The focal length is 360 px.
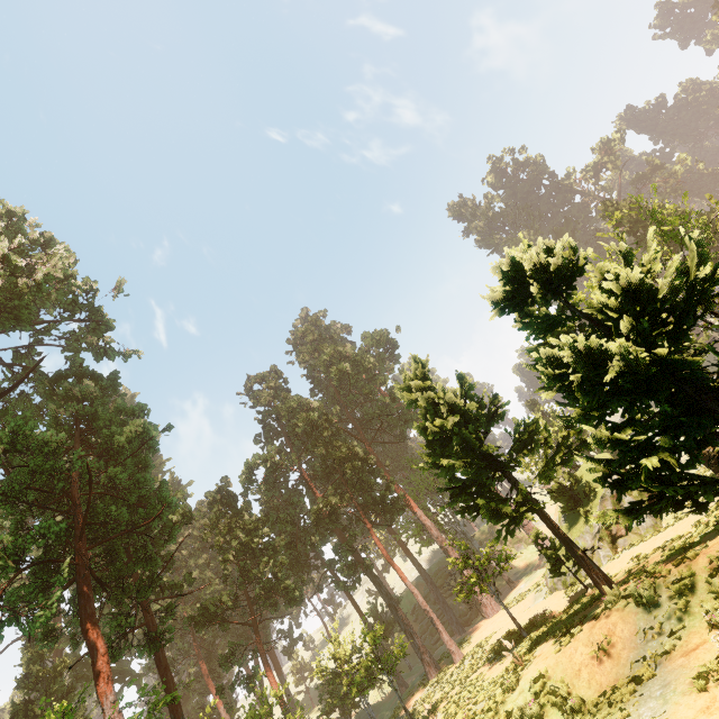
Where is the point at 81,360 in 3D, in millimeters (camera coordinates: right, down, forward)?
(-24847, 50, 32125)

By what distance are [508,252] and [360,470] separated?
3355cm

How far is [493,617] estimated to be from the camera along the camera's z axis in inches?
1182

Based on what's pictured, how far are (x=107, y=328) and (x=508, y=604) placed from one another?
130 ft

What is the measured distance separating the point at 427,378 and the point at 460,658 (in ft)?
74.0

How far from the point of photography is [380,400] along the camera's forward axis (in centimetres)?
4191

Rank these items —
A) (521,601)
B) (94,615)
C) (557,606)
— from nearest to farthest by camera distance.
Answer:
(94,615) → (557,606) → (521,601)

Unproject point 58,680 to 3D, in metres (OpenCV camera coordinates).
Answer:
(-29.26, 31.23, 35.00)

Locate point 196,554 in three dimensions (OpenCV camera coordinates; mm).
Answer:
(-21754, 25940, 47844)

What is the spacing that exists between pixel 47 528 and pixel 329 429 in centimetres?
2543

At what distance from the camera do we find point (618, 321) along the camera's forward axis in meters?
4.57

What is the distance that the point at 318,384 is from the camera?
50.8 m

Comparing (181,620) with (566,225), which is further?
(566,225)

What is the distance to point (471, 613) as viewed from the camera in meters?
45.8

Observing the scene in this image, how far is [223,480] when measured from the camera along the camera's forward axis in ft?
117

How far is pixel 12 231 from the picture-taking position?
3111cm

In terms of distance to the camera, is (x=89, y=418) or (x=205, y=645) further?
(x=205, y=645)

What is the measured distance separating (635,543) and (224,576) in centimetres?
3057

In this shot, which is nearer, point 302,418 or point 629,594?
point 629,594

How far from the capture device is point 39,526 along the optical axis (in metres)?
16.3

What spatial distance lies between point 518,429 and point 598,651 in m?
7.83

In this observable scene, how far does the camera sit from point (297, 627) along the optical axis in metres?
58.9

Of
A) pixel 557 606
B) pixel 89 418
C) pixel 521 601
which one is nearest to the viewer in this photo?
pixel 557 606
